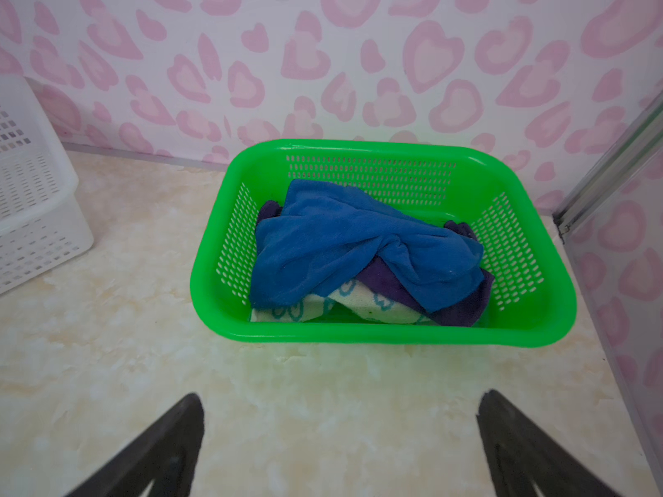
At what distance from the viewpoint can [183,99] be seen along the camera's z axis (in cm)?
45.3

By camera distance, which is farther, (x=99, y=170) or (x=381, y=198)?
(x=99, y=170)

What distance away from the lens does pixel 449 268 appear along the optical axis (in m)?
0.312

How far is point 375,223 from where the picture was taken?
0.314 meters

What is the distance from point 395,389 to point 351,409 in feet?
0.176

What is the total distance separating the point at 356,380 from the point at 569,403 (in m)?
0.236

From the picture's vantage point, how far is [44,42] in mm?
422

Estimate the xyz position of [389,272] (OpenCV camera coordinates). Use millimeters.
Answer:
(66, 25, 313)

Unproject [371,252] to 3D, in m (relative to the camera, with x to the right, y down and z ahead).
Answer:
(0.044, 0.004, 0.305)

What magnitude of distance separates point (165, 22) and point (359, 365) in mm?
481

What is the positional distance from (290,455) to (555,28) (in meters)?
0.515

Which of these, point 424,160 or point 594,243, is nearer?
point 424,160

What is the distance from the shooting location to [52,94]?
1.585 ft

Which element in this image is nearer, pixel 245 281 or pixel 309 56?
pixel 245 281

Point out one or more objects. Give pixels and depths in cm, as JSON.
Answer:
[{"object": "patterned towel", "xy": [357, 303], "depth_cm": 30.7}, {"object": "green basket", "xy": [373, 338], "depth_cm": 24.1}, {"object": "purple towel", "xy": [460, 311], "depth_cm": 32.0}, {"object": "blue towel", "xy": [353, 241], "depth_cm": 30.9}]

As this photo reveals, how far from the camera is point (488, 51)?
335 millimetres

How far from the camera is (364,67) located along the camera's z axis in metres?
0.375

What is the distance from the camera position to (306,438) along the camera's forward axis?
0.915 feet
